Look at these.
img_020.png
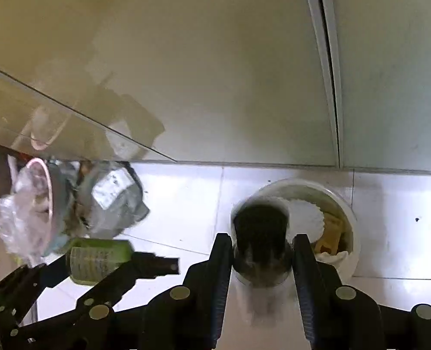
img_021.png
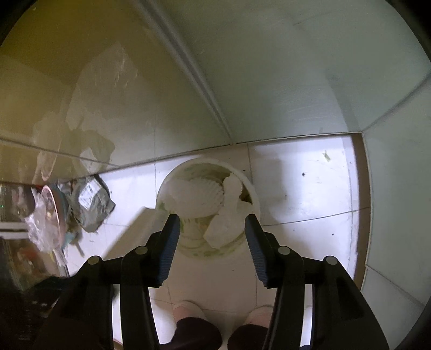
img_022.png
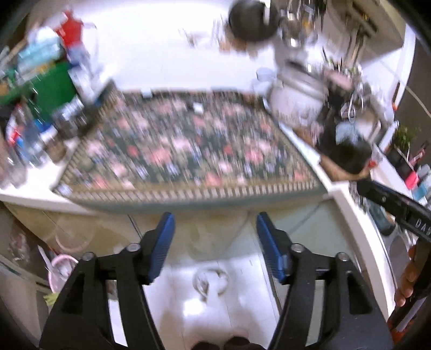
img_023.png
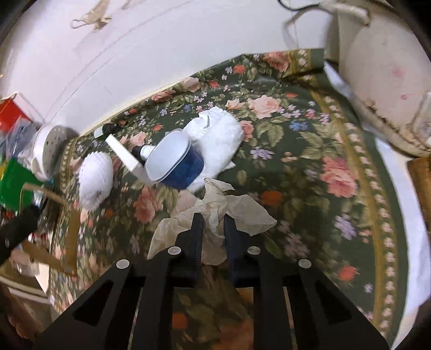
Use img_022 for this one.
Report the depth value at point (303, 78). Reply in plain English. The camera is 19.5 inches from point (303, 78).
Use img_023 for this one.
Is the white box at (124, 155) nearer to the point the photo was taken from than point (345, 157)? nope
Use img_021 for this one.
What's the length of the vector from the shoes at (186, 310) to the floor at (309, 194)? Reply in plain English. Straight line: 20.4 inches.
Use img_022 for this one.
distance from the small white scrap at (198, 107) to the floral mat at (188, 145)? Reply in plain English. approx 10.3 inches
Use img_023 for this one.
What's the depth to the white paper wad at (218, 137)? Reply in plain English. 7.7 inches, roughly.
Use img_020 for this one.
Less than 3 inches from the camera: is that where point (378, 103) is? nope
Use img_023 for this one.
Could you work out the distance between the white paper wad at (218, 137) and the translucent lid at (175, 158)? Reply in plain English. Somewhere around 2.3 inches.
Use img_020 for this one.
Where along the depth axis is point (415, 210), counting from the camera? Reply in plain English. Its depth is about 15.9 inches.
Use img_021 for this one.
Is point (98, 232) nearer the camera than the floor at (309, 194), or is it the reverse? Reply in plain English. The floor at (309, 194), it seems.
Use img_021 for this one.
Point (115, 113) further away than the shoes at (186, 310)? nope
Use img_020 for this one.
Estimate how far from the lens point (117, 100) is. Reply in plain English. Close to 11.4 inches.
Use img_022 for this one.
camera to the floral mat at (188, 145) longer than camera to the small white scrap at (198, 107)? nope
